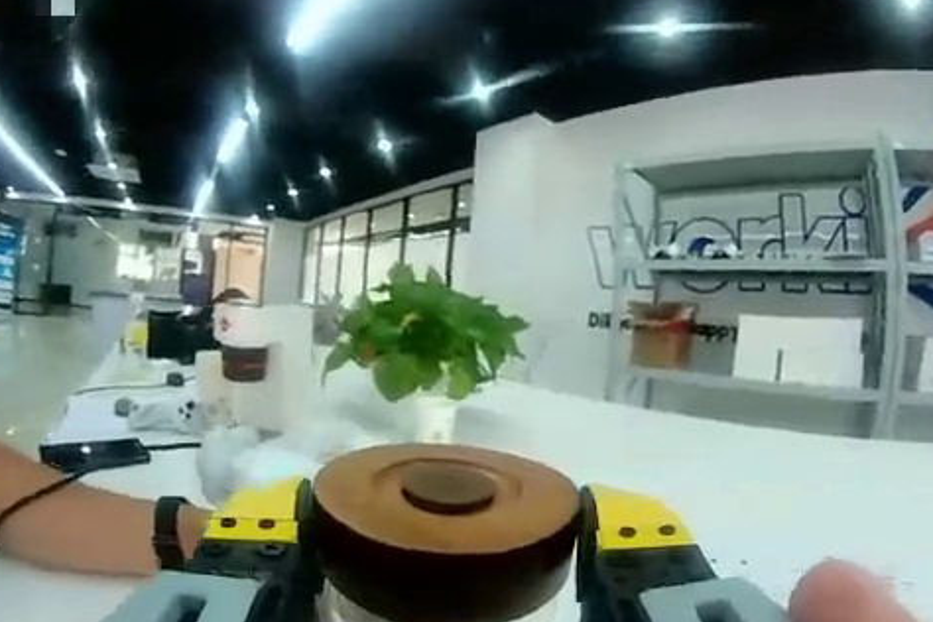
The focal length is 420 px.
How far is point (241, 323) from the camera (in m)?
0.503
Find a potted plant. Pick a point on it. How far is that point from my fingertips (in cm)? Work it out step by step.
Where the fingertips would meet: at (496, 459), depth ≈ 12.8 cm
Potted plant: at (430, 343), depth ≈ 70.4 cm
Ahead = object depth − fingertip depth = 70.4 − 12.8 = 57.6 cm
Right of the fingertips ≈ -6.5 cm
Down from the fingertips ≈ 3.7 cm
Straight-line distance = √(ahead² + right² + down²) = √(57.6² + (-6.5)² + 3.7²) = 58.1 cm
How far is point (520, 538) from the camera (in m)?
0.079
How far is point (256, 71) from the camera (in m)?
2.753
